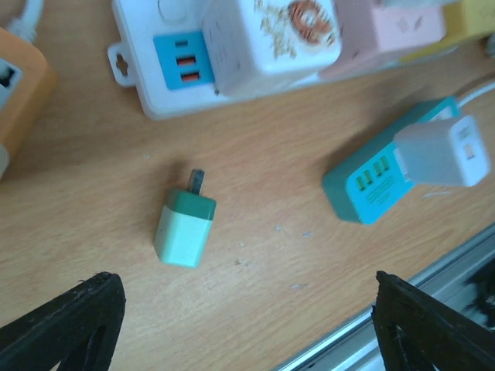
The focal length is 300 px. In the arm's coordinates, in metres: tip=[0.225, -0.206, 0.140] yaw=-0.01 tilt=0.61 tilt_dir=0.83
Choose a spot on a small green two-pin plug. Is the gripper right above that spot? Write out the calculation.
Small green two-pin plug: pixel (186, 228)
Where the gripper would land: (181, 238)
Offset right in the image ≈ 0.003 m
Offset up in the image ≈ 0.005 m
Image right, in the arm's axes = (cos(yaw), sin(yaw)) = (cos(-0.01), sin(-0.01)) = (1.000, -0.010)
Image up, in the arm's axes = (-sin(yaw), cos(yaw)) = (0.010, 1.000)
Move = offset right * image right + offset up * image up = 0.003 * (1.000, -0.010) + 0.005 * (0.010, 1.000) = (0.003, 0.005) m
Target = tip + move = (0.225, -0.206) + (0.003, 0.005) = (0.228, -0.201) m
Distance to move = sqrt(0.003^2 + 0.005^2) = 0.006 m
Lined up (within 0.02 m)? 0.006 < 0.02, so yes
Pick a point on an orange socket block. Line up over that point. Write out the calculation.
Orange socket block: pixel (16, 91)
Where the gripper would land: (181, 238)
Offset right in the image ≈ -0.083 m
Offset up in the image ≈ 0.079 m
Image right, in the arm's axes = (cos(yaw), sin(yaw)) = (cos(-0.01), sin(-0.01)) = (1.000, -0.010)
Image up, in the arm's axes = (-sin(yaw), cos(yaw)) = (0.010, 1.000)
Move = offset right * image right + offset up * image up = -0.083 * (1.000, -0.010) + 0.079 * (0.010, 1.000) = (-0.082, 0.080) m
Target = tip + move = (0.225, -0.206) + (-0.082, 0.080) = (0.143, -0.126) m
Distance to move = sqrt((-0.082)^2 + 0.080^2) = 0.115 m
Lined up to begin with (within 0.02 m)? 0.115 >= 0.02, so no
